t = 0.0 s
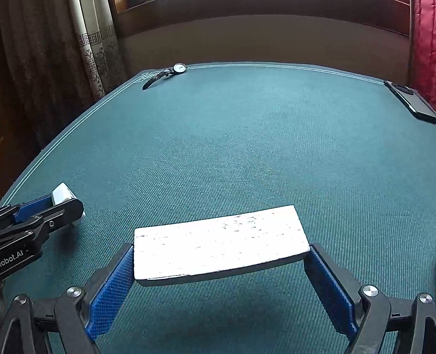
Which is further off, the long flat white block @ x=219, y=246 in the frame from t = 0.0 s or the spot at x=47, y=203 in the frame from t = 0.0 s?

The spot at x=47, y=203 in the frame from t = 0.0 s is farther.

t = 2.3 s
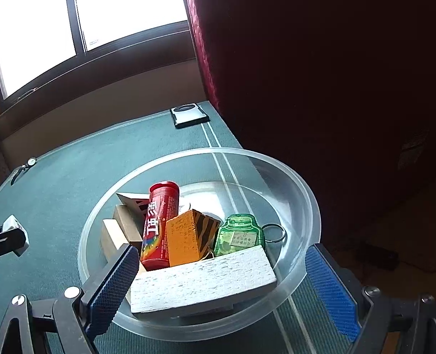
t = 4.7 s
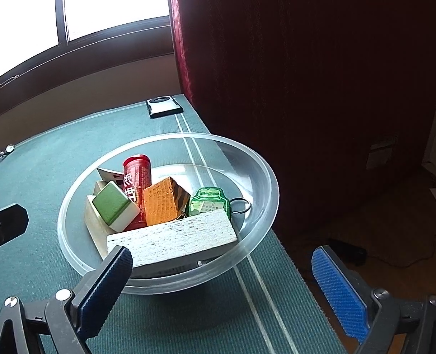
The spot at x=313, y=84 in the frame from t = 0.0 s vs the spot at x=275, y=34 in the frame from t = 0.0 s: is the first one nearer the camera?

yes

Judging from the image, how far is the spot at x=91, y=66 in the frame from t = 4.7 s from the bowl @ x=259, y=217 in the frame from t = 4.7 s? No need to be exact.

Around 80 centimetres, point to point.

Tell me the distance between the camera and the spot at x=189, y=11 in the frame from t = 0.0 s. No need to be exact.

The depth is 58 centimetres.

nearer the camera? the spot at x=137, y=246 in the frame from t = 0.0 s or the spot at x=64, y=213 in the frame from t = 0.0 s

The spot at x=137, y=246 in the frame from t = 0.0 s, it seems.

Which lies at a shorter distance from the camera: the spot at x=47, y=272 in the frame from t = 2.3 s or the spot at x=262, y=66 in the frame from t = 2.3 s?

That would be the spot at x=47, y=272 in the frame from t = 2.3 s.

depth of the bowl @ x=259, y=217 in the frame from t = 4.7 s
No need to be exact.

I'd say 17 centimetres.

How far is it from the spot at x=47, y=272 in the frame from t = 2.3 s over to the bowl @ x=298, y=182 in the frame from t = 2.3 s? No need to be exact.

That's roughly 30 centimetres.

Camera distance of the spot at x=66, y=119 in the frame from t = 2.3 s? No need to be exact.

Approximately 70 centimetres.

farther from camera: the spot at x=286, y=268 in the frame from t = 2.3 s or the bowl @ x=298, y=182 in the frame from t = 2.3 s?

The bowl @ x=298, y=182 in the frame from t = 2.3 s is further.

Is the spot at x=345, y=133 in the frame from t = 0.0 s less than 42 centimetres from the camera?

yes

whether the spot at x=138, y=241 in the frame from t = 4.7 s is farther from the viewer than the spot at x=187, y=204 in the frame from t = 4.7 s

no

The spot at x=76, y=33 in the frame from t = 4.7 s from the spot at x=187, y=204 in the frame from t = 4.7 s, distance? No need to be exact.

Around 95 centimetres.

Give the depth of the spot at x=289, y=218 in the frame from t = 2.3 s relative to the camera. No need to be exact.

Its depth is about 20 centimetres.

